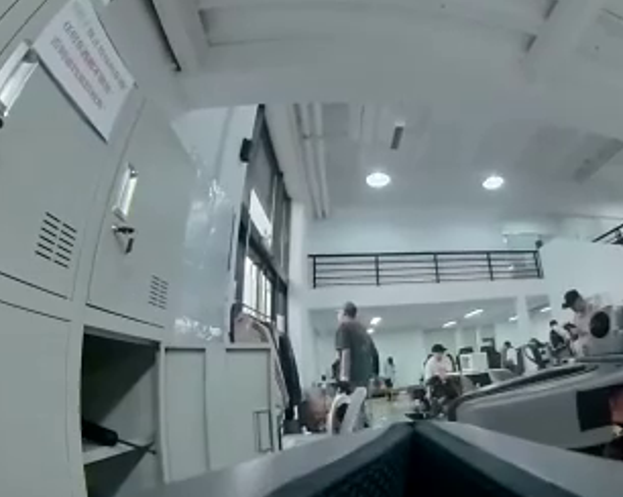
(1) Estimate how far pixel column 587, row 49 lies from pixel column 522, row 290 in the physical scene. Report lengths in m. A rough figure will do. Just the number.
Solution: 4.8
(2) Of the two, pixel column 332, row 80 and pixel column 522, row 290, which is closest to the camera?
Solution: pixel column 332, row 80
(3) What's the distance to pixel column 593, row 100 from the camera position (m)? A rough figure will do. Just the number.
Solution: 1.3
